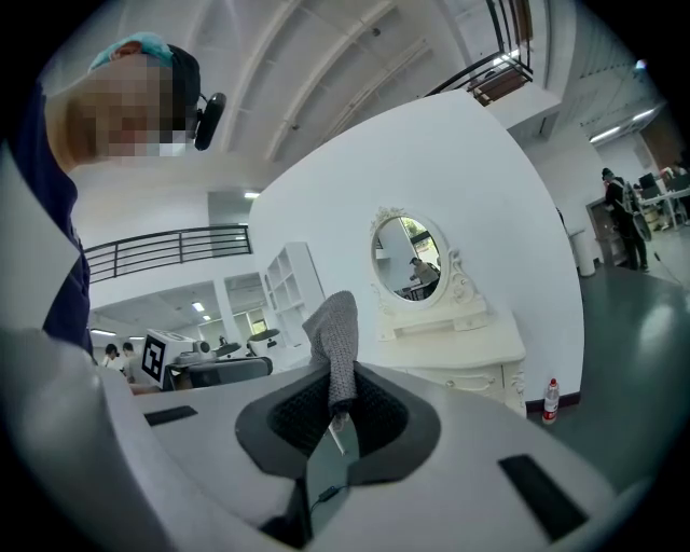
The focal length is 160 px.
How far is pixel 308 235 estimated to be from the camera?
1575 mm

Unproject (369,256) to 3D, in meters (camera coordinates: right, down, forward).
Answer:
(0.171, -0.159, 1.140)

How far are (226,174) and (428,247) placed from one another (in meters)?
4.35

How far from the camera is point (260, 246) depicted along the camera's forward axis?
8.353 feet

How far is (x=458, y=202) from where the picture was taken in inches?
27.51

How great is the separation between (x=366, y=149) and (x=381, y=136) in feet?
0.46

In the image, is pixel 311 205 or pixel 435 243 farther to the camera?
pixel 311 205

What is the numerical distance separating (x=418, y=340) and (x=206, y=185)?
449.5 cm

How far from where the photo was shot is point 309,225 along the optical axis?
1.54m

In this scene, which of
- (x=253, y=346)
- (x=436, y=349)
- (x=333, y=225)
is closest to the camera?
(x=436, y=349)

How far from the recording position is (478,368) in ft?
1.40

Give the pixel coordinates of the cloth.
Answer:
(336, 335)

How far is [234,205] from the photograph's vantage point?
10.457ft

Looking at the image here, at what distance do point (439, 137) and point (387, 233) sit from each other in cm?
66.0

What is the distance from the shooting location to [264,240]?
2376mm

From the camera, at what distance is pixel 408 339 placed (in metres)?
0.91

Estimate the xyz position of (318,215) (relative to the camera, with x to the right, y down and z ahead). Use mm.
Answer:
(-244, -584, 1432)

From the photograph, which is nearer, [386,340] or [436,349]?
[436,349]
